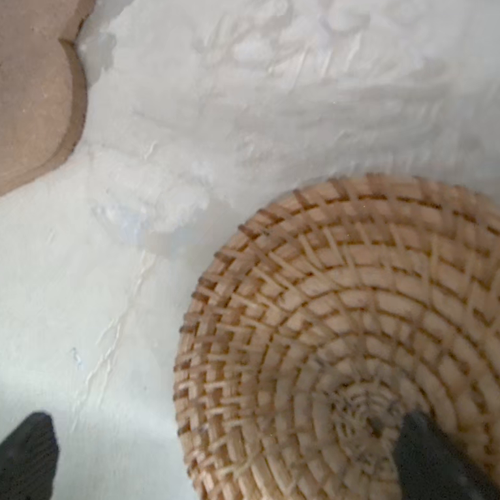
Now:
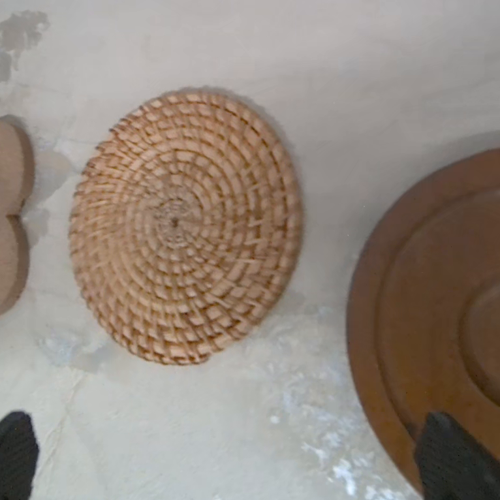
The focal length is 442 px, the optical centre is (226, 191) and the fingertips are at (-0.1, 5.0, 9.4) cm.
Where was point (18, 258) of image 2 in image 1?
[73, 97]
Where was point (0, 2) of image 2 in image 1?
out of view
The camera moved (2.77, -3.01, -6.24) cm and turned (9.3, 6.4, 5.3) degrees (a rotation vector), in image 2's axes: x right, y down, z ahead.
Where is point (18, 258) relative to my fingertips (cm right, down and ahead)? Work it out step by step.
Match in image 1: (73, 97)
Lens distortion: small, but non-square pixels can throw off triangulation
Estimated depth ≈ 21.1 cm
Right of the camera ≈ -9.9 cm
Down from the camera ≈ 3.0 cm
From the fingertips = (right, down, depth) - fingertips = (-9.9, 3.0, 21.1) - (-0.1, 5.0, 9.4) = (-9.8, -2.0, 11.7) cm
Between the fingers? no
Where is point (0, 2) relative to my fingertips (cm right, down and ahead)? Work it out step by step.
Match in image 1: out of view, so can't triangulate
Estimated depth ≈ 26.3 cm
Right of the camera ≈ -13.5 cm
Down from the camera ≈ -10.5 cm
From the fingertips = (right, down, depth) - fingertips = (-13.5, -10.5, 26.3) - (-0.1, 5.0, 9.4) = (-13.4, -15.5, 16.9) cm
Between the fingers? no
